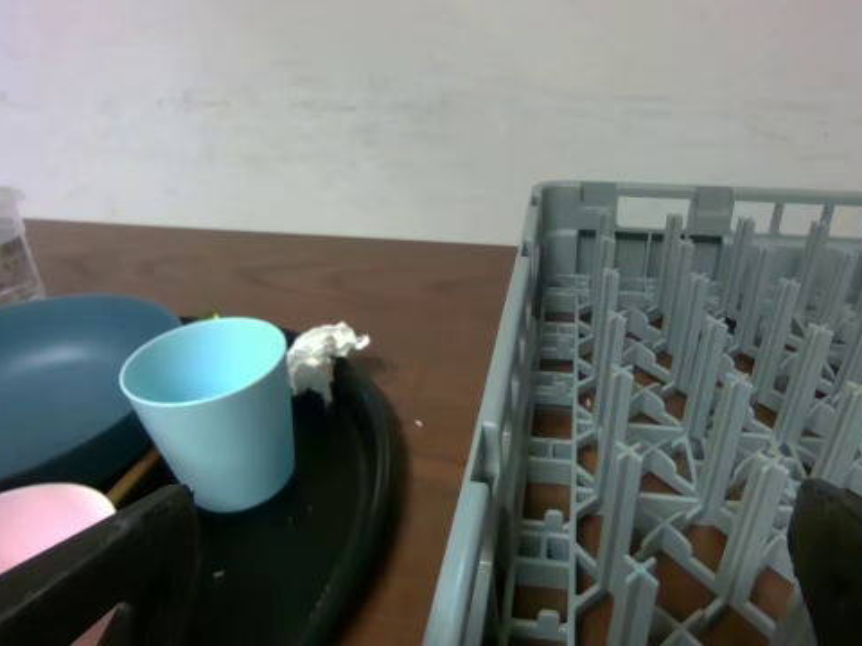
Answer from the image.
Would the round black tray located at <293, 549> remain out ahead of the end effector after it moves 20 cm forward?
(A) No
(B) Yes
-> (A)
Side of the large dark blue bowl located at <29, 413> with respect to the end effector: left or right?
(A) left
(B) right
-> (A)
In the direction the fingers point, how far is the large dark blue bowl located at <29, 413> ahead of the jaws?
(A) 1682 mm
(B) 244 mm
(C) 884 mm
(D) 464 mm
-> (B)
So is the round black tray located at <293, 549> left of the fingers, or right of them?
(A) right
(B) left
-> (B)
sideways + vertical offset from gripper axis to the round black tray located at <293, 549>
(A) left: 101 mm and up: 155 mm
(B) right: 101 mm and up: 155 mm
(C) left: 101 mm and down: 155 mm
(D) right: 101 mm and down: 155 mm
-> (C)
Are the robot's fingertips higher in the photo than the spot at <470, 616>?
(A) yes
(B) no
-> (A)
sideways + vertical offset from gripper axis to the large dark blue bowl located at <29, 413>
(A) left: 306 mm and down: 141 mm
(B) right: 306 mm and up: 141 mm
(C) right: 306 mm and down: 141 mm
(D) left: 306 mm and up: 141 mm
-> (A)
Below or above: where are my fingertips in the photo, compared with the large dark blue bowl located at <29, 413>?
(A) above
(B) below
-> (B)
